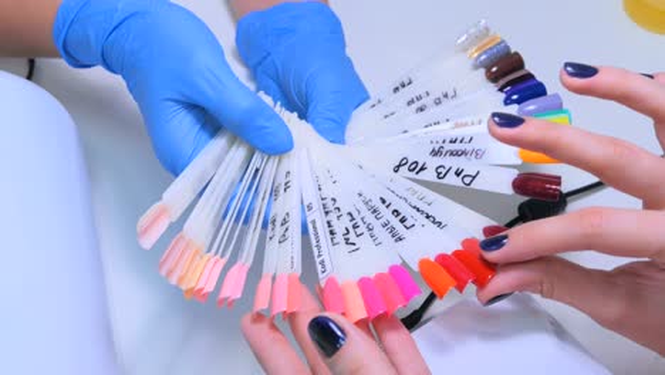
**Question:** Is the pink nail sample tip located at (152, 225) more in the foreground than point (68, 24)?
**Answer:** Yes

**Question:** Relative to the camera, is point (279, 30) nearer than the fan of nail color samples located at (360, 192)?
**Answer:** No

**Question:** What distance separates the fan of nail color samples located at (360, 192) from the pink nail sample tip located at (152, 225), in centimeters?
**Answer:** Just about 10.5 cm.

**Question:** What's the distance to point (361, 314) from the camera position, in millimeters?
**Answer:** That's 444 mm.

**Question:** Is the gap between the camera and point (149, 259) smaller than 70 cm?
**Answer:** Yes

